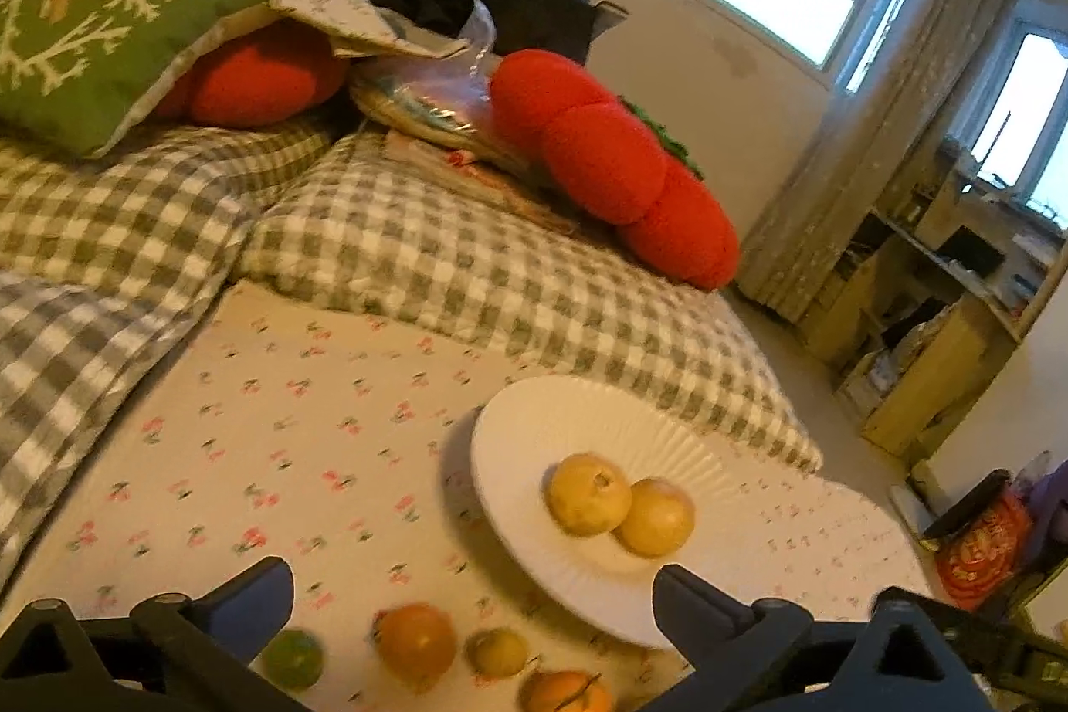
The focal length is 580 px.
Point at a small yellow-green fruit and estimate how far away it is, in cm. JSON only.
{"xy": [498, 651], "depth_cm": 25.6}
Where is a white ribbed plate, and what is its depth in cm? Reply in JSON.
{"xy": [529, 432], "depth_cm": 36.3}
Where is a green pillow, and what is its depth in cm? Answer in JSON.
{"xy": [73, 38], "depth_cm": 27.2}
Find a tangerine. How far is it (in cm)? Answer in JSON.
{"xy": [567, 697], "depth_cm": 23.9}
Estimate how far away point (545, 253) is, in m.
0.494
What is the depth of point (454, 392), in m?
0.407
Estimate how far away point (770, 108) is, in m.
1.877
